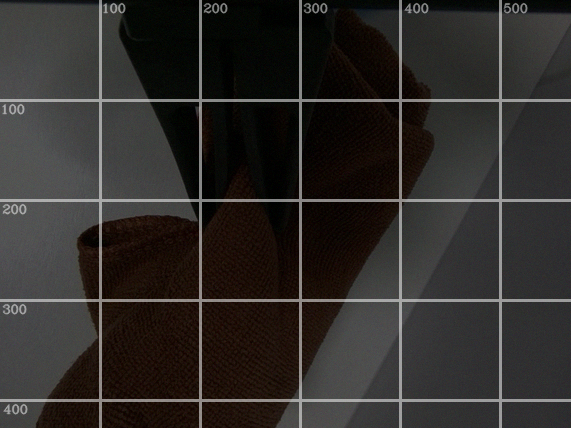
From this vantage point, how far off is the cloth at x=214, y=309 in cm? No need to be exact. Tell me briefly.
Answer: Roughly 11 centimetres from the viewpoint.
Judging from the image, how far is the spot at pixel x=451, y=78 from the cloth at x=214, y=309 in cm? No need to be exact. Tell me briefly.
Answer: About 23 centimetres apart.
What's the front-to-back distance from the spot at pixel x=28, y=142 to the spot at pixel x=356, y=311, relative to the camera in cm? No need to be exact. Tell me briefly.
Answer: My estimate is 6 centimetres.
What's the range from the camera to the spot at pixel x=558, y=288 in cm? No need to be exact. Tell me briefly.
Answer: The depth is 18 centimetres.
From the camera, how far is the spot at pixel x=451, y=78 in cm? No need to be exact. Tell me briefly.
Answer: Roughly 26 centimetres from the viewpoint.
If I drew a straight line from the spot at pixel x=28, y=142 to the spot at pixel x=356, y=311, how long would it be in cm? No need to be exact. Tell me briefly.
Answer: Around 21 centimetres.
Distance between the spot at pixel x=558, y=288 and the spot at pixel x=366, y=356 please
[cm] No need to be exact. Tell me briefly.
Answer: Approximately 12 centimetres.
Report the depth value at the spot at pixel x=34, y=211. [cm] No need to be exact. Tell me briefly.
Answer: 19 centimetres.
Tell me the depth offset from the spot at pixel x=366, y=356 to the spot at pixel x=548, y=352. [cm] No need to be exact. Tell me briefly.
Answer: That's about -9 centimetres.
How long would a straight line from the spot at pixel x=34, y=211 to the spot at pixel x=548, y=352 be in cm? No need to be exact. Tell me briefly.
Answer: About 25 centimetres apart.
